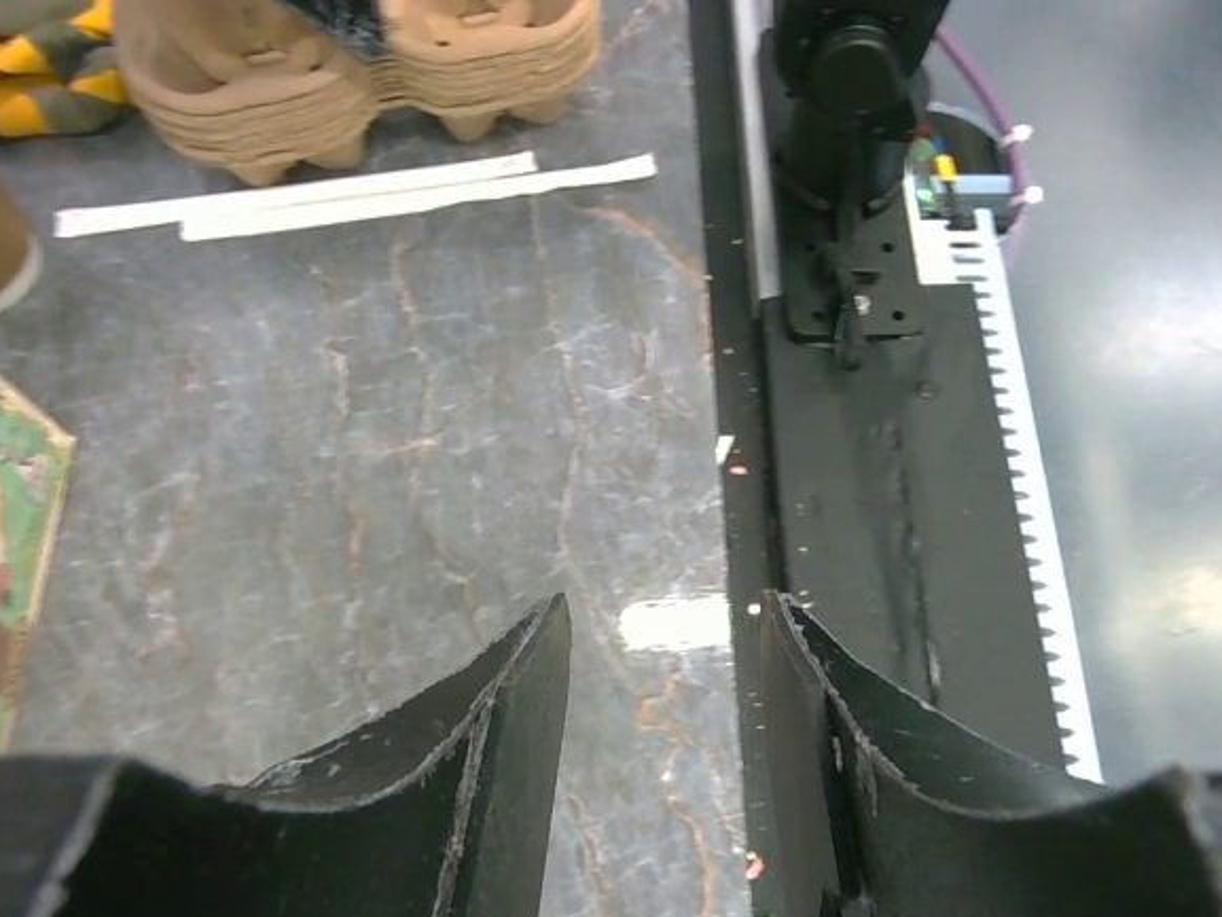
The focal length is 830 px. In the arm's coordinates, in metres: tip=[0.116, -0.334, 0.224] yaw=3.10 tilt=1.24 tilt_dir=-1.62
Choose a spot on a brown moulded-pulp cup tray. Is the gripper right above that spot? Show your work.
Brown moulded-pulp cup tray: pixel (246, 90)
Going straight down, the gripper lands at: (657, 733)
Offset right in the picture ≈ -0.178 m
Offset up in the picture ≈ 0.259 m
Picture right, in the arm's axes = (cos(yaw), sin(yaw)) = (cos(3.10), sin(3.10)) = (-0.999, 0.042)
Picture up, in the arm's axes = (-sin(yaw), cos(yaw)) = (-0.042, -0.999)
Move = offset right · picture right + offset up · picture up = -0.178 · (-0.999, 0.042) + 0.259 · (-0.042, -0.999) = (0.167, -0.266) m
New position = tip + move = (0.116, -0.334) + (0.167, -0.266) = (0.283, -0.600) m
Length of the move = √(0.167² + (-0.266)²) = 0.314 m
Lined up (within 0.02 m)? 0.314 ≥ 0.02, so no
